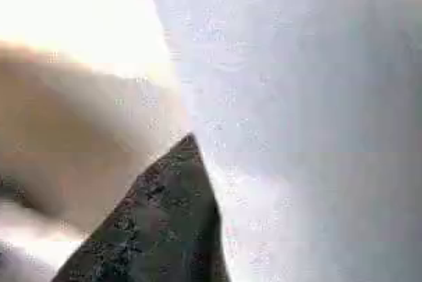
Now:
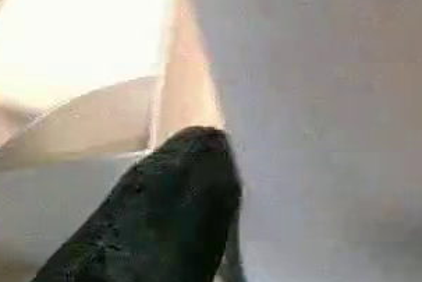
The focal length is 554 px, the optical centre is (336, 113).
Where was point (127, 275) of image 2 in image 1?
on the gripper
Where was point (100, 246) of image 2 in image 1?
on the gripper
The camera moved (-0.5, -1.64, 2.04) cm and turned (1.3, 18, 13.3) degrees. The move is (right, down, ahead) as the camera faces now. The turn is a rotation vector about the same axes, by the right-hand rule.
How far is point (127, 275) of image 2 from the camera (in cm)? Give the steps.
In image 1: it moves with the camera, so can't triangulate
Estimated depth ≈ 7.5 cm
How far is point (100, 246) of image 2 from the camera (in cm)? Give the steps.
In image 1: it moves with the camera, so can't triangulate
Estimated depth ≈ 7.7 cm
